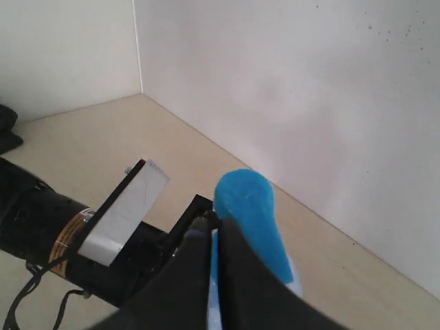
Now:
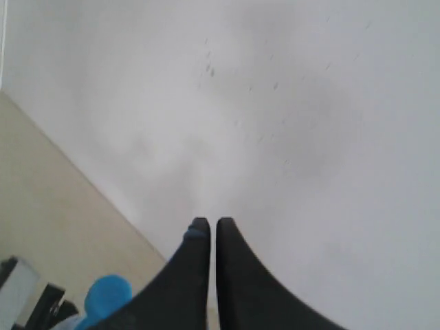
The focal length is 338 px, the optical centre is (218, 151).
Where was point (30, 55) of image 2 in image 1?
[156, 54]
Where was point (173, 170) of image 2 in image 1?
[297, 122]
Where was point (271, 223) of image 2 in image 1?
[428, 149]
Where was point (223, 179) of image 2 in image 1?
[355, 113]
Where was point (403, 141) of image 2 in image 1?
out of view
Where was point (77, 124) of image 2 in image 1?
[201, 104]
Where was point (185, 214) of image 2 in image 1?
[319, 167]
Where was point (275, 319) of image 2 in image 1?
on the gripper
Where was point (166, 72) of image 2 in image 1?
[272, 15]
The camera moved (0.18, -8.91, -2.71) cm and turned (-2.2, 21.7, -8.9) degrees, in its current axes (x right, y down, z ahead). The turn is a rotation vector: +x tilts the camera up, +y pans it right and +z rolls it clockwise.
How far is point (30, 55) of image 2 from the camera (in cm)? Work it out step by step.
Match in image 1: (156, 54)
Lens distortion: small
Without the rotation = (156, 54) rotated by (2.2, -21.7, 8.9) degrees = (26, 3)
Disparity in y = 3 - 55 = -52 px
Pixels from centre = 3 - 151 = -148 px
Depth = (focal length * move down - pixels from centre * move ahead) / disparity = (338 * (-8.91) - (-148) * (-2.71)) / (-52) = (-3011.58 - 401.08) / (-52) = -3412.66 / (-52) = 65.6 cm
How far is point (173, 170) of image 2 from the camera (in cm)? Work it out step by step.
Match in image 1: (297, 122)
Lens distortion: small
Without the rotation = (297, 122) rotated by (2.2, -21.7, 8.9) degrees = (172, 112)
Disparity in y = 112 - 170 = -58 px
Pixels from centre = 112 - 151 = -39 px
Depth = (focal length * move down - pixels from centre * move ahead) / disparity = (338 * (-8.91) - (-39) * (-2.71)) / (-58) = (-3011.58 - 105.69) / (-58) = -3117.27 / (-58) = 53.7 cm
